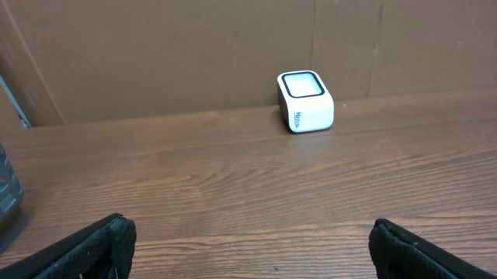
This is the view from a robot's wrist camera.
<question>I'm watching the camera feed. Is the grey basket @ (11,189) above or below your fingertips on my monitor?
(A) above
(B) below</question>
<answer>A</answer>
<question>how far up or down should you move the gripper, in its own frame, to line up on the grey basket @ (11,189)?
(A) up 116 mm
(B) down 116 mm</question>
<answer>B</answer>
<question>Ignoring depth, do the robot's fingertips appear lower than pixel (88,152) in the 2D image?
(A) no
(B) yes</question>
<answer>B</answer>
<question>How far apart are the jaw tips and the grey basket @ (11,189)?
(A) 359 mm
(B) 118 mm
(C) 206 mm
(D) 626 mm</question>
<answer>A</answer>
